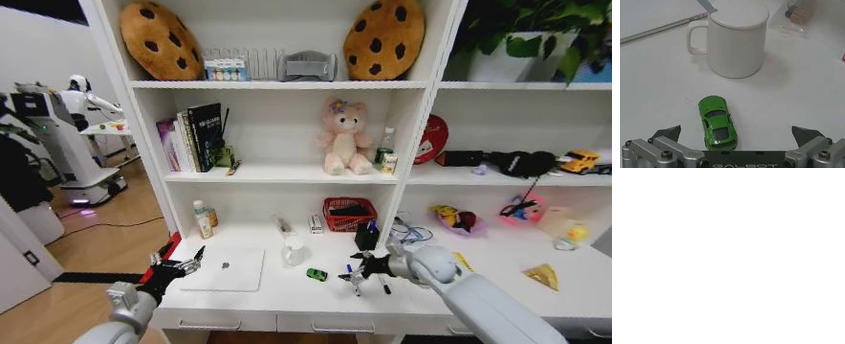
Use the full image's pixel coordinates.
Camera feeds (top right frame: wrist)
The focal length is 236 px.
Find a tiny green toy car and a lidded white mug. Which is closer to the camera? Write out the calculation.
Tiny green toy car: at (717, 121), depth ≈ 28.2 cm
Lidded white mug: at (737, 38), depth ≈ 31.5 cm
Comparison: 28.2 < 31.5
Answer: tiny green toy car
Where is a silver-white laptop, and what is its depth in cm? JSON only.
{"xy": [645, 3], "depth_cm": 50.0}
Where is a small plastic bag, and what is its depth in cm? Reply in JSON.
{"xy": [800, 12], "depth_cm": 48.3}
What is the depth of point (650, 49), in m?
0.409
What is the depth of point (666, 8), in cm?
48.8
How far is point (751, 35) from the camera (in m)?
0.316
